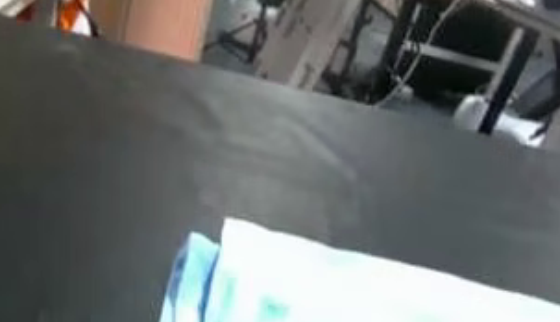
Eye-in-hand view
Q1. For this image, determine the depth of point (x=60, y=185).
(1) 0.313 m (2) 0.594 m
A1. 1

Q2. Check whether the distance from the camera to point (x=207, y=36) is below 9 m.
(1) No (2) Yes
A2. 2

